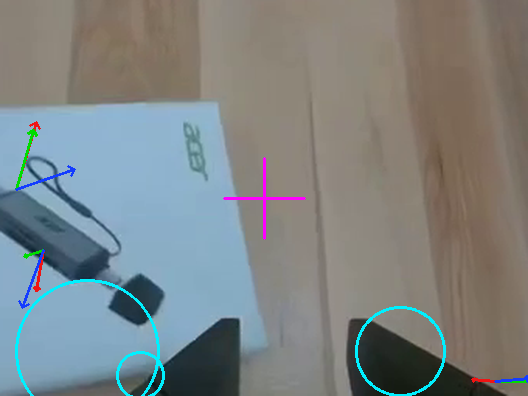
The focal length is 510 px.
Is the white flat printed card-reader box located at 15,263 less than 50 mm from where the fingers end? Nope
